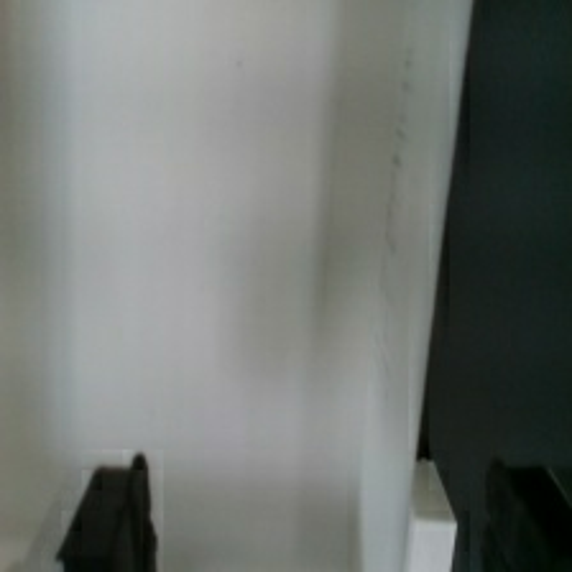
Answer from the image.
> What distance is the point at (x=443, y=52) from the camera at?
18.2 centimetres
> Calculate the distance from the point at (x=420, y=223) to the point at (x=466, y=88).
3.9 centimetres
> Checking: how far is the point at (x=501, y=351) from the point at (x=443, y=220)?
5.3 centimetres
> depth of the point at (x=455, y=167)
19.1 centimetres
> How far does the point at (x=435, y=412) lie from the point of view of this shot?
21.3 centimetres
> Give the depth of the point at (x=466, y=88) relative to the camera.
18.5 centimetres
